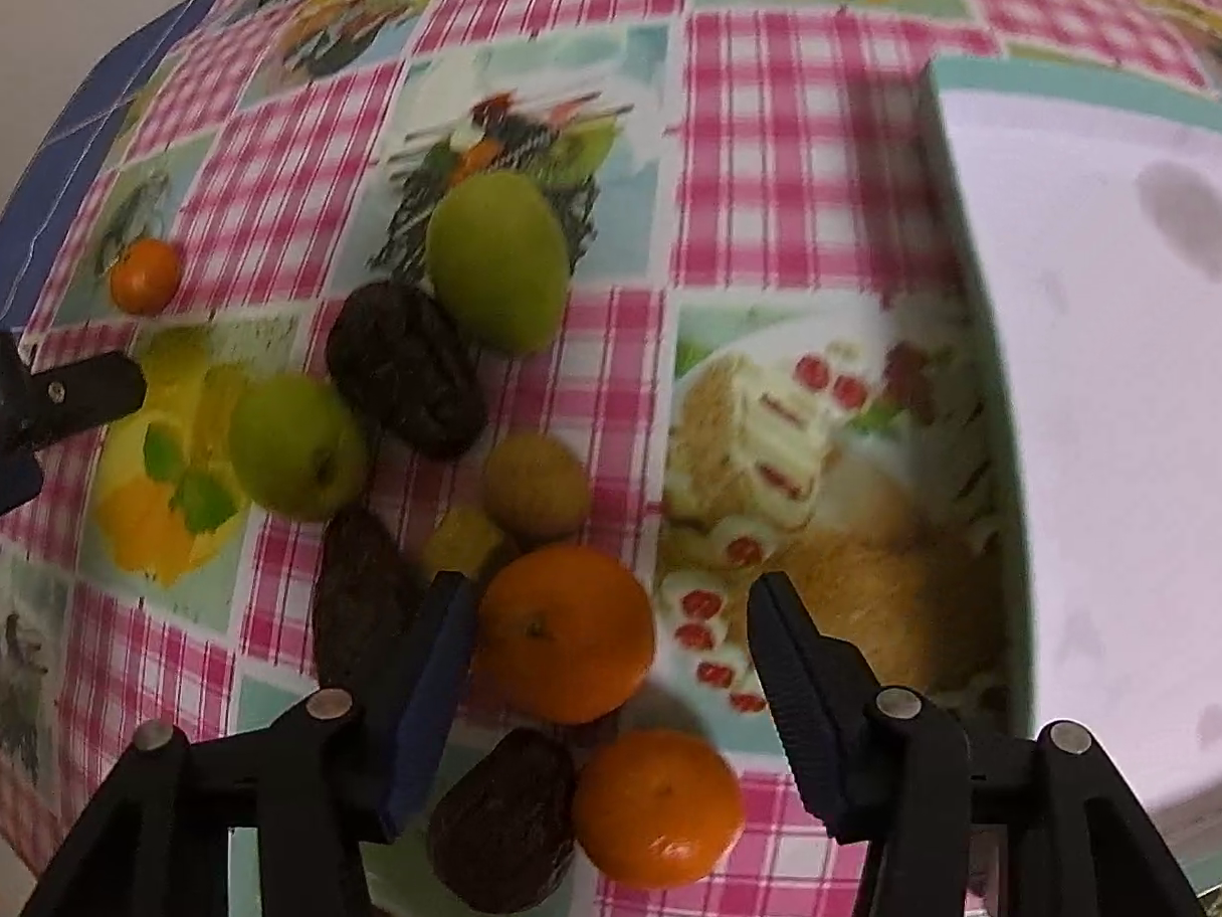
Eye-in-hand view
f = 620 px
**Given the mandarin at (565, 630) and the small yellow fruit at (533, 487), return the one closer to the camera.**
The mandarin.

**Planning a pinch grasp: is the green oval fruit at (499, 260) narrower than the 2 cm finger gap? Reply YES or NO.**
NO.

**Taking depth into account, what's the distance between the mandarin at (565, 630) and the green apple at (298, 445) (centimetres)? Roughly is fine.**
8 cm.

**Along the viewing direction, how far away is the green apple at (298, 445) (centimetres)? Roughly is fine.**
14 cm.

